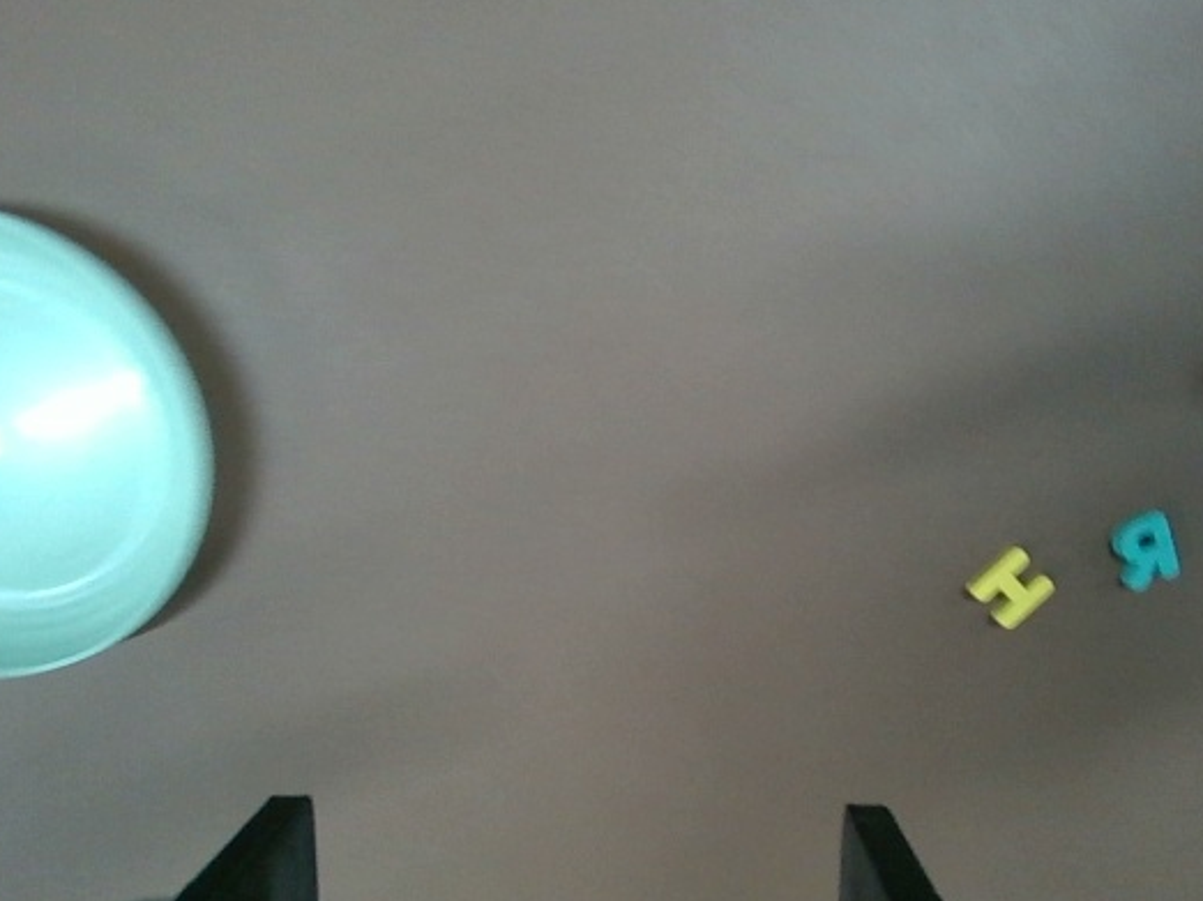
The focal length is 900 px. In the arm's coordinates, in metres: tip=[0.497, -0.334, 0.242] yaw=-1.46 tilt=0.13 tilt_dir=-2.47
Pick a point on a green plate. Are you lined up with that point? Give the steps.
Green plate: pixel (38, 438)
Spot straight below the gripper: (575, 535)
Offset right in the picture ≈ -0.233 m
Offset up in the picture ≈ 0.052 m
Picture right, in the arm's axes = (cos(yaw), sin(yaw)) = (cos(-1.46), sin(-1.46)) = (0.111, -0.994)
Picture up, in the arm's axes = (-sin(yaw), cos(yaw)) = (0.994, 0.111)
Move = offset right × picture right + offset up × picture up = -0.233 × (0.111, -0.994) + 0.052 × (0.994, 0.111) = (0.026, 0.237) m
Goal = tip + move = (0.497, -0.334) + (0.026, 0.237) = (0.523, -0.097) m
Length of the move = √(0.026² + 0.237²) = 0.238 m
Lined up (within 0.02 m)? 0.238 ≥ 0.02, so no
